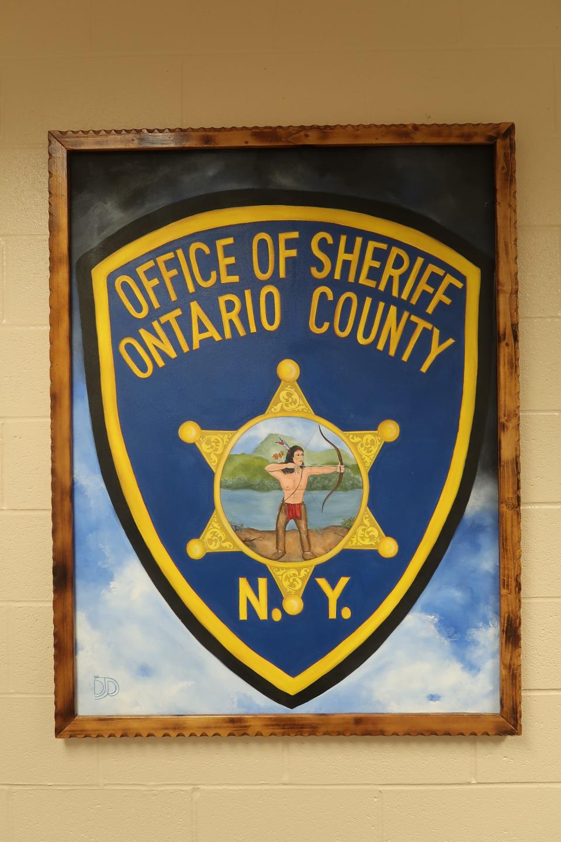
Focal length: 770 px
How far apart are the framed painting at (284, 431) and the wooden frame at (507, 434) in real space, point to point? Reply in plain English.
It's about 48 centimetres.

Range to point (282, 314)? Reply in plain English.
Roughly 167 centimetres from the viewpoint.

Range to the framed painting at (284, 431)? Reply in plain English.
Close to 166 centimetres.

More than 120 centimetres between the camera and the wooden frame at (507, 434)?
Yes.

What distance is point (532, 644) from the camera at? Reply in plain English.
Close to 167 centimetres.

